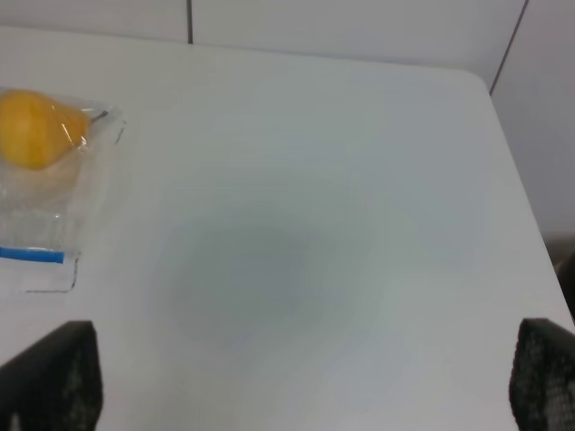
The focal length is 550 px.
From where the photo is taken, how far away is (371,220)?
51.9cm

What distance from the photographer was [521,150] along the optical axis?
0.778 m

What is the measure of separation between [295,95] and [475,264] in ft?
0.911

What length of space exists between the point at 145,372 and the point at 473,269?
29.0cm

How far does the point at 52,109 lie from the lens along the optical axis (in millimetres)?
481

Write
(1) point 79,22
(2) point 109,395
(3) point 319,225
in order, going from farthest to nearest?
1. (1) point 79,22
2. (3) point 319,225
3. (2) point 109,395

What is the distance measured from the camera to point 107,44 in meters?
0.664

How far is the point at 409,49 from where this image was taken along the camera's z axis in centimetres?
69.1

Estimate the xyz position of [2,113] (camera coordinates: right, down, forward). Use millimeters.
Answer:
(-230, -82, 453)

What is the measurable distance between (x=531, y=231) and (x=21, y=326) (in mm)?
450

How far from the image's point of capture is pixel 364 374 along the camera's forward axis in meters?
0.415

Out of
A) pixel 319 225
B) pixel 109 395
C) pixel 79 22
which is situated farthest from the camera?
pixel 79 22

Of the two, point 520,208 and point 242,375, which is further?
point 520,208

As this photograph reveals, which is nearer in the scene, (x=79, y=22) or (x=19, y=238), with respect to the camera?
(x=19, y=238)

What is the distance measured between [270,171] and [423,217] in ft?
0.508

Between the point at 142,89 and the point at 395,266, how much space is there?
1.110 feet

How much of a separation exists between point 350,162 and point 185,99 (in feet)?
0.639

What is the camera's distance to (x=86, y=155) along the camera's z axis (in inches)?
21.02

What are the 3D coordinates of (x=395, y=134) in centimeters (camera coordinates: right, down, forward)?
(11.8, -8.8, 60.5)

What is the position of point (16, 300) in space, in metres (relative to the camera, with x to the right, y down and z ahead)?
(-0.206, 0.065, 0.427)

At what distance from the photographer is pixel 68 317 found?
42.2 centimetres

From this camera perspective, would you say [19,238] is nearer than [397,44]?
Yes

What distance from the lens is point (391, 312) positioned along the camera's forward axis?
45.3 cm
